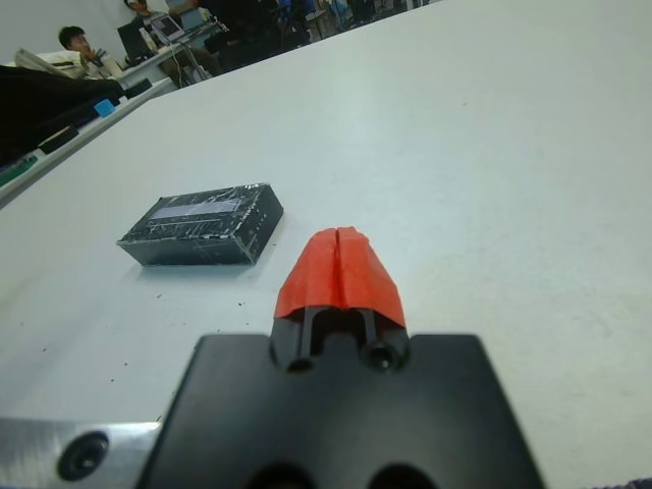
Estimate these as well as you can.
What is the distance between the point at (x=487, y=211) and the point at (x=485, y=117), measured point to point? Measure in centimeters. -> About 11.2 centimeters
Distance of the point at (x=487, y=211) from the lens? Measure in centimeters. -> About 16.8 centimeters
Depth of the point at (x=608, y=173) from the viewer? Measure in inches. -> About 6.2 inches
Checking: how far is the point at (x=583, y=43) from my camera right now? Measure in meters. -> About 0.268 meters
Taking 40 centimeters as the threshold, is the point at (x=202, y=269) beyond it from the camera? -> No
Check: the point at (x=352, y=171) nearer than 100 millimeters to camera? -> No
